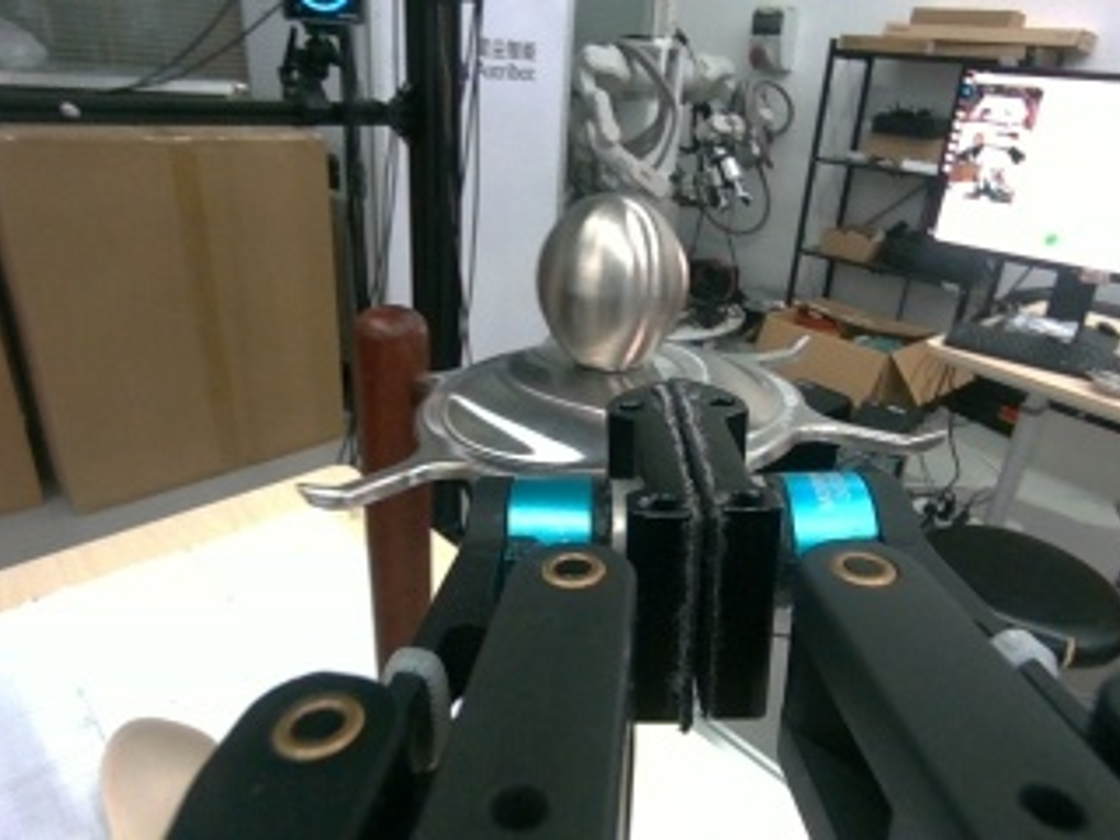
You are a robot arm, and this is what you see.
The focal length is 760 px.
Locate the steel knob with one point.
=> column 610, row 257
